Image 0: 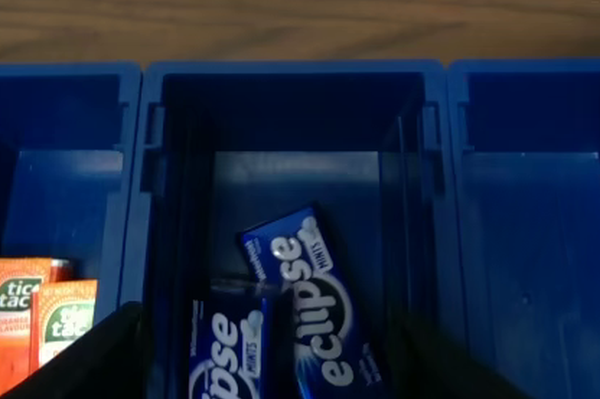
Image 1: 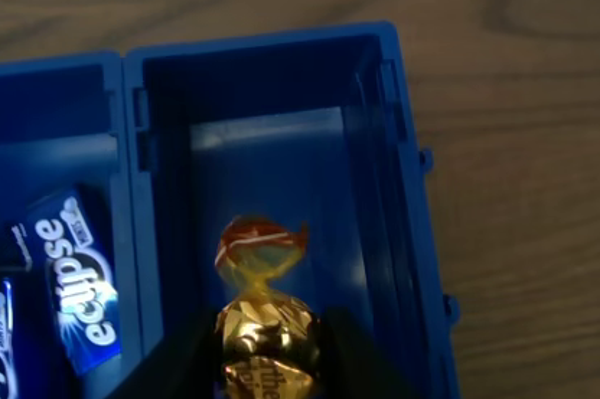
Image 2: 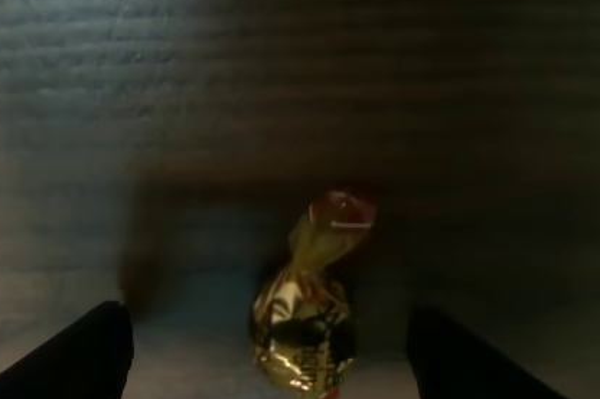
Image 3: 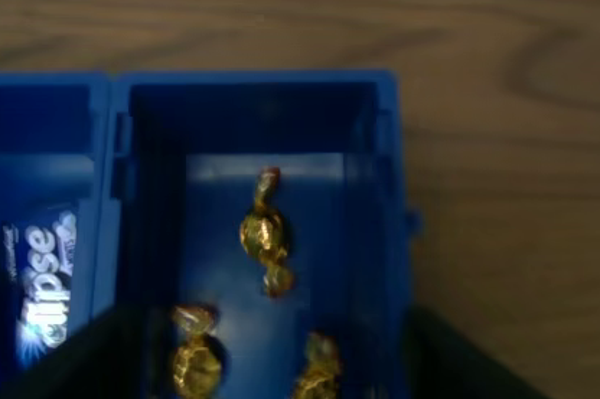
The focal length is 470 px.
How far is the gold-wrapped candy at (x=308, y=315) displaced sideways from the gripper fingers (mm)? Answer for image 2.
right 6
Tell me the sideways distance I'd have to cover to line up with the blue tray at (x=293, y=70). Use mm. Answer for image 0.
right 4
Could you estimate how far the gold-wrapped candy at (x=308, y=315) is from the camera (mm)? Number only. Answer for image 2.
88
